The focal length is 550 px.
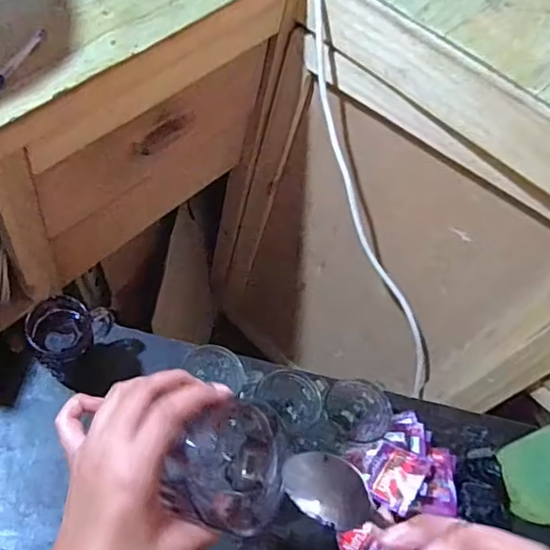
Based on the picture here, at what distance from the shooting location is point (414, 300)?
38.96 inches

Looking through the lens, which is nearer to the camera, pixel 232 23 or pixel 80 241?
pixel 232 23

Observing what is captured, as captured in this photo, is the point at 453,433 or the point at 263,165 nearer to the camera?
the point at 453,433

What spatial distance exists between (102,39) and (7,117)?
6.00 inches

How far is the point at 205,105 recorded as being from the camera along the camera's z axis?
2.641 ft

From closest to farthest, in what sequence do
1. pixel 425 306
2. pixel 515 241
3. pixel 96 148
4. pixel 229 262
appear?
pixel 96 148 → pixel 515 241 → pixel 425 306 → pixel 229 262

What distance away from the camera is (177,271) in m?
1.090

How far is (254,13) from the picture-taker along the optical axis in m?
0.732

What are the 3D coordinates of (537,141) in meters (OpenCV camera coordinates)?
(0.281, -0.146, 0.695)

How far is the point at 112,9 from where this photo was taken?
0.641 m

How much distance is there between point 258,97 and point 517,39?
1.169 feet

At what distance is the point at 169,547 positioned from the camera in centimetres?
30.2

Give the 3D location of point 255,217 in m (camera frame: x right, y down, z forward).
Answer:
(-0.050, -0.113, 1.133)

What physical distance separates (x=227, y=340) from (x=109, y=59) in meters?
0.912

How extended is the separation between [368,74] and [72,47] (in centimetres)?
39.8

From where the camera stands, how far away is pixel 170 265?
3.402 ft

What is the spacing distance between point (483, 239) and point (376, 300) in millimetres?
254

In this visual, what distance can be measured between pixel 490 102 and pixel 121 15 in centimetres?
44.1

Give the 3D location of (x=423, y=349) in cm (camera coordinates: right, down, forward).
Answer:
(25.0, 13.5, 104.3)

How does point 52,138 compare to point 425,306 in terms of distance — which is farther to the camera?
point 425,306

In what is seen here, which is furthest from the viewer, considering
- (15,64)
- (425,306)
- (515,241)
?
(425,306)

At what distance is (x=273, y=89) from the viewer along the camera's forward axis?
2.969ft

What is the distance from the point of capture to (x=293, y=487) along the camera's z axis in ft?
1.063
